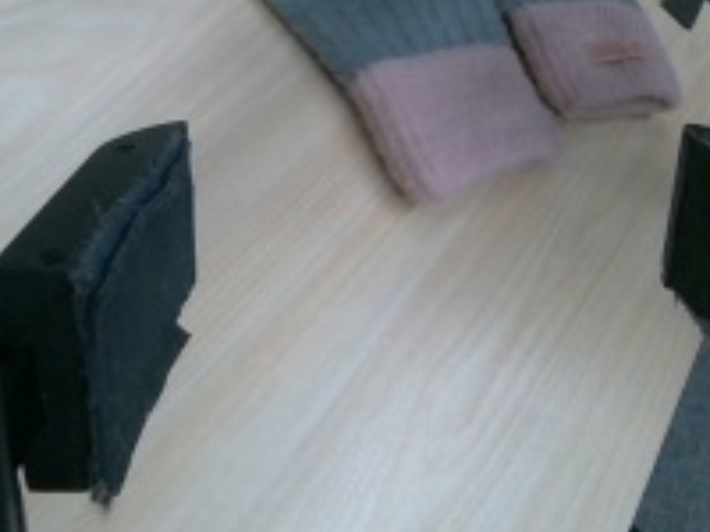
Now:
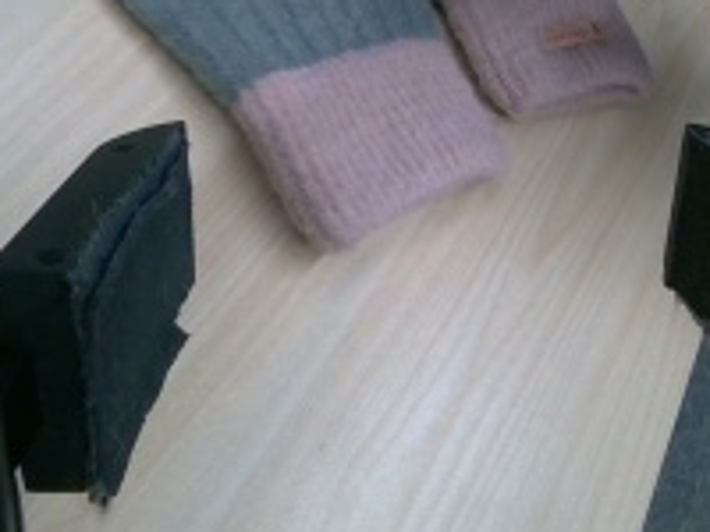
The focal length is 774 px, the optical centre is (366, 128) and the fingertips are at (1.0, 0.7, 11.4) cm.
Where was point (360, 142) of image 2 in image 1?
[449, 121]
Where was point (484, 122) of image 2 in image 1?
[543, 116]
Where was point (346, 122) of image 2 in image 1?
[438, 104]
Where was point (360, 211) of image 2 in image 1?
[450, 173]
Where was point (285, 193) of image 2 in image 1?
[391, 155]
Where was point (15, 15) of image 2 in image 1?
[184, 0]
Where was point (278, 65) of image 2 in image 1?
[386, 55]
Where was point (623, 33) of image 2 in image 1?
[658, 54]
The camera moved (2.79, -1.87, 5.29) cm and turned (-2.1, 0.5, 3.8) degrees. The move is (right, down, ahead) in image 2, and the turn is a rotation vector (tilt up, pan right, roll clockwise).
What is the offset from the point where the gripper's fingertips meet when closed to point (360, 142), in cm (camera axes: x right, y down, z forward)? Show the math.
Same point in image 1: (449, 121)
Lens distortion: small
Without the rotation = (449, 121) rotated by (2.1, -0.5, -3.8) degrees = (441, 87)
Shift in x = 441 - 360 = 81 px
Pixels from centre = 441 - 366 = 75 px
Depth = (focal length · move right - pixels from centre · move ahead) / shift = (774 · 2.79 - 75 · 5.29) / 81 = (2159.46 - 396.75) / 81 = 1762.71 / 81 = 21.8 cm
Right of the camera = (x - centre x) · depth / focal length = (360 - 366) · 21.8 / 774 = -0.2 cm
Down from the camera = (y - centre y) · depth / focal length = (142 - 128) · 21.8 / 774 = 0.4 cm
Offset = (right, down, depth) - fingertips = (-0.2, 0.4, 21.8) - (1.0, 0.7, 11.4) = (-1.2, -0.3, 10.4) cm
Between the fingers? no
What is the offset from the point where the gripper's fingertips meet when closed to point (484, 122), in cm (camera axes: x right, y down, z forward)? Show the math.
Same point in image 1: (543, 116)
Lens distortion: small
Without the rotation = (543, 116) rotated by (2.1, -0.5, -3.8) degrees = (534, 76)
Shift in x = 534 - 484 = 50 px
Pixels from centre = 534 - 366 = 168 px
Depth = (focal length · move right - pixels from centre · move ahead) / shift = (774 · 2.79 - 168 · 5.29) / 50 = (2159.46 - 888.72) / 50 = 1270.74 / 50 = 25.4 cm
Right of the camera = (x - centre x) · depth / focal length = (484 - 366) · 25.4 / 774 = 3.9 cm
Down from the camera = (y - centre y) · depth / focal length = (122 - 128) · 25.4 / 774 = -0.2 cm
Offset = (right, down, depth) - fingertips = (3.9, -0.2, 25.4) - (1.0, 0.7, 11.4) = (2.9, -0.9, 14.0) cm
Between the fingers? no
